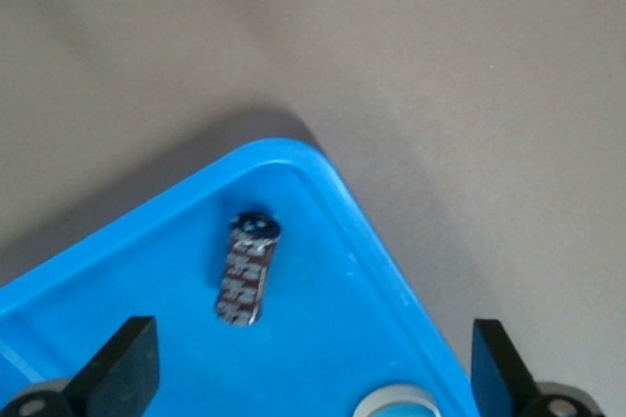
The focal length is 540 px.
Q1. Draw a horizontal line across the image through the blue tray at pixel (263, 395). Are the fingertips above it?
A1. Yes.

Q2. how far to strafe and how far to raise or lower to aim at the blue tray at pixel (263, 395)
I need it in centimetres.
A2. Left 4.9 cm / down 12.7 cm.

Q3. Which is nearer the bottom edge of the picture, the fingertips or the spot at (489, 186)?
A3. The fingertips.

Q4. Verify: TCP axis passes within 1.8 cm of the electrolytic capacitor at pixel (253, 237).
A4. No.

